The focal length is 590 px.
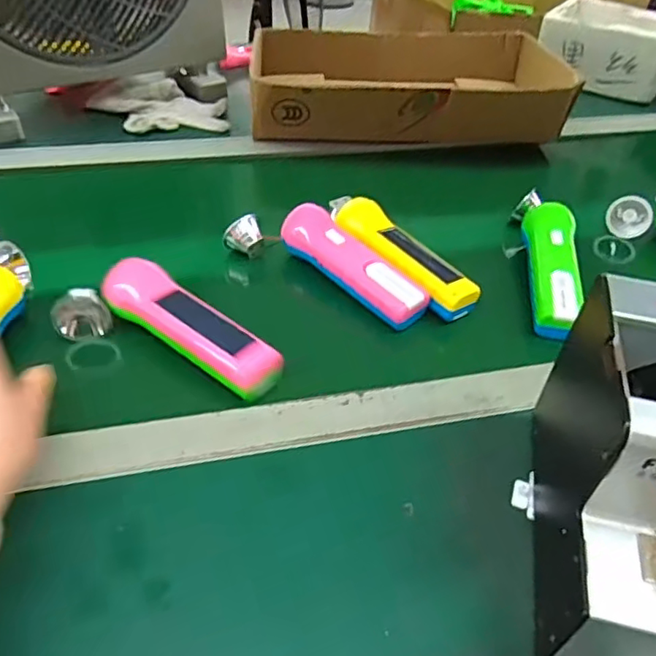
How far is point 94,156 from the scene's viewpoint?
2.398ft

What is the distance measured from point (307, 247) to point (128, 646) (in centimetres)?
35.1

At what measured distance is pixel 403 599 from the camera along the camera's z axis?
1.135 ft

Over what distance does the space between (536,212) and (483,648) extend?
0.419 meters

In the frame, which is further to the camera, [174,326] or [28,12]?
[28,12]

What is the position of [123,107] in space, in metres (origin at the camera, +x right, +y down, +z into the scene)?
(-0.268, -0.288, 0.768)

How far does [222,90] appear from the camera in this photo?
817 millimetres

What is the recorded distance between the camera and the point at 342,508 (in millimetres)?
387

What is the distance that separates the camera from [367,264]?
53.3cm

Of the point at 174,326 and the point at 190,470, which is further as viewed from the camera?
the point at 174,326

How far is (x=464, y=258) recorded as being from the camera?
679mm

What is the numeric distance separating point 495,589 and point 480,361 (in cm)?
27.4

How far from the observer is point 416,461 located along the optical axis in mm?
420

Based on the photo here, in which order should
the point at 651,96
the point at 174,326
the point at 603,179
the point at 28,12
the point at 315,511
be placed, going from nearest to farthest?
1. the point at 315,511
2. the point at 174,326
3. the point at 28,12
4. the point at 651,96
5. the point at 603,179

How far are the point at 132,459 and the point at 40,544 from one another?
0.077 meters

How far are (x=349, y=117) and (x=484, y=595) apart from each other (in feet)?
1.846

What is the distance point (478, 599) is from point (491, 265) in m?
0.392

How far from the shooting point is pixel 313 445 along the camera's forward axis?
422 millimetres

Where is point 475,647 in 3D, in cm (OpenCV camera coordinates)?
(8.3, 18.0, 33.0)

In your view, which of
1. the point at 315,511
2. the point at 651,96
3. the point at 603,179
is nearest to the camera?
the point at 315,511

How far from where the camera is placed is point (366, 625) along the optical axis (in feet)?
1.093

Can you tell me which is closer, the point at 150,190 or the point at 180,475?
the point at 180,475

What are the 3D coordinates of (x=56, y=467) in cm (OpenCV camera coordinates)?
(-18.3, 9.4, 39.6)
